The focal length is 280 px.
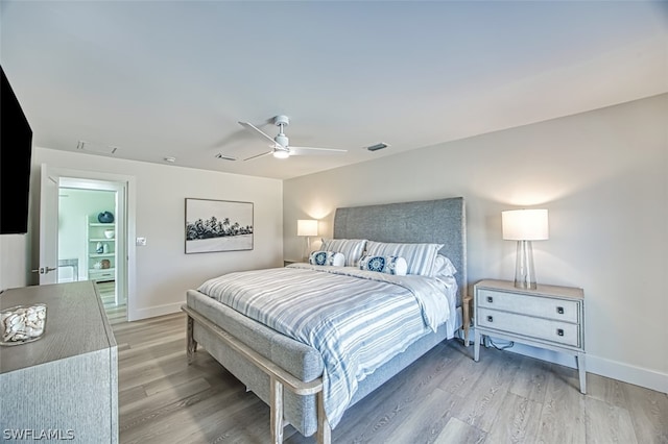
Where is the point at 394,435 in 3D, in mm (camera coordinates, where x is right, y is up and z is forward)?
(403, -1432, 1882)

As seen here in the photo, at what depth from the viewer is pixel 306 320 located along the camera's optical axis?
1.87 meters

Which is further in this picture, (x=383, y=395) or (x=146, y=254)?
(x=146, y=254)

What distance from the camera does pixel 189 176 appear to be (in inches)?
190

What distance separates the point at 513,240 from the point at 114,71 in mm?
3653

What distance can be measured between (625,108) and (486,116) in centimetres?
113

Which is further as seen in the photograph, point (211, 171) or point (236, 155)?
point (211, 171)

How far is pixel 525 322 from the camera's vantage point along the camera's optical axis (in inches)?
102

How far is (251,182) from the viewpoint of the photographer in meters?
5.60

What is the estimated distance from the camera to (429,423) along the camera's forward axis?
6.52ft

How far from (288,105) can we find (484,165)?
7.75 feet

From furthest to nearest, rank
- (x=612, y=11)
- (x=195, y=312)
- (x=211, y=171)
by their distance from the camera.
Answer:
(x=211, y=171), (x=195, y=312), (x=612, y=11)

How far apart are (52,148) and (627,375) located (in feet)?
22.0

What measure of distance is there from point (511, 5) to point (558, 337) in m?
2.56

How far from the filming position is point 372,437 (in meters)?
1.86

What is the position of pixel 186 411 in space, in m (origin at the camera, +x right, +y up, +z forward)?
(-1.12, -1.44, 2.13)

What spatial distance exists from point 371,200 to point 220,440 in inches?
135

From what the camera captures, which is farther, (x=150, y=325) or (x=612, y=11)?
(x=150, y=325)

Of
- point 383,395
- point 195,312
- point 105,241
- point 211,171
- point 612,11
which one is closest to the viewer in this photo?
point 612,11

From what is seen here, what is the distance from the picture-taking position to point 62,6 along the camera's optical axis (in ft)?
4.43

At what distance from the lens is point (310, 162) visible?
14.7 feet

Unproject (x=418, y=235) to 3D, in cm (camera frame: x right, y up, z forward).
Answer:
(110, -17, 369)

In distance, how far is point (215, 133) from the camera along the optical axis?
10.2 feet
